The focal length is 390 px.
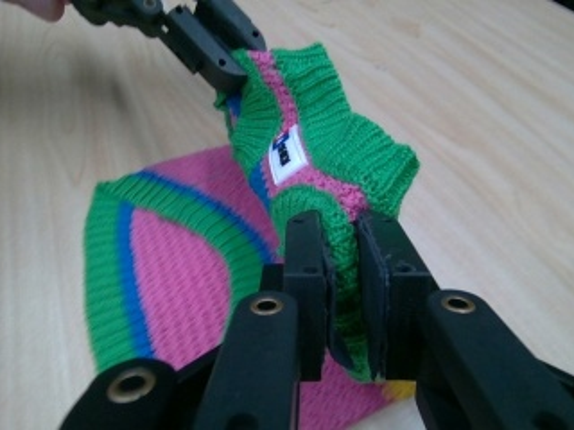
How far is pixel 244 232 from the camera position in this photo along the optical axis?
7.86 inches

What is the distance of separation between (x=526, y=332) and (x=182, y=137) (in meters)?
0.221

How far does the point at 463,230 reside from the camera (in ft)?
0.686

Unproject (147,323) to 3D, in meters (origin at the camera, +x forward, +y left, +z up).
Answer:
(0.172, 0.060, -0.047)

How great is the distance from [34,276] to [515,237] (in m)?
0.245

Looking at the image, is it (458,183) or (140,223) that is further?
(458,183)

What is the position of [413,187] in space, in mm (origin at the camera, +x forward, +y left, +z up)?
(229, -76, 17)

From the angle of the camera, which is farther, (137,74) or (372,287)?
(137,74)

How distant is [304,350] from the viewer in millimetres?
75

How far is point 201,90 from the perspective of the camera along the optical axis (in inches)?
11.30

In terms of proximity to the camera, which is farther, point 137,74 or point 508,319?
point 137,74

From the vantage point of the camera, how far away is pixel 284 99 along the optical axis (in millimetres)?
166

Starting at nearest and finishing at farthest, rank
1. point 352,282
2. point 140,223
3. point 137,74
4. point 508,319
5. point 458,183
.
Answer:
1. point 352,282
2. point 508,319
3. point 140,223
4. point 458,183
5. point 137,74

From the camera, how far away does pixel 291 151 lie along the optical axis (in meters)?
0.144

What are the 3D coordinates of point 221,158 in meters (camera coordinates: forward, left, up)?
(0.235, 0.039, 0.034)

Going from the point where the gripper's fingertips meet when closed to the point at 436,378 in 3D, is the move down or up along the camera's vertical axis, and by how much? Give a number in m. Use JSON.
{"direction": "down", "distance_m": 0.023}

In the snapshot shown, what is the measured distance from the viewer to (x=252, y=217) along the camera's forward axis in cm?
20.5

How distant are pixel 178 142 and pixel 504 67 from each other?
0.271m

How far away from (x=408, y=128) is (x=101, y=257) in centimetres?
20.3

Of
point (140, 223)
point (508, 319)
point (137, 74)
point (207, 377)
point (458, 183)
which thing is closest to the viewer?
point (207, 377)

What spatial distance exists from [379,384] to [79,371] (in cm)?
12.2

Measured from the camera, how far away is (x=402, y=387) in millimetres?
155

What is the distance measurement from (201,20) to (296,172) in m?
0.104

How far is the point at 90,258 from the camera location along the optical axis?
196mm

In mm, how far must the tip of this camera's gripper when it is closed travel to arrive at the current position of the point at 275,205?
30

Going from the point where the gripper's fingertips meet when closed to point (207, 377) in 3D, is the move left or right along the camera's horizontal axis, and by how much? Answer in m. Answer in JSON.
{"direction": "left", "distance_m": 0.028}

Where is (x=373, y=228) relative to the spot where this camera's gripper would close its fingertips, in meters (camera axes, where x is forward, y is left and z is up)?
(-0.021, -0.005, 0.003)
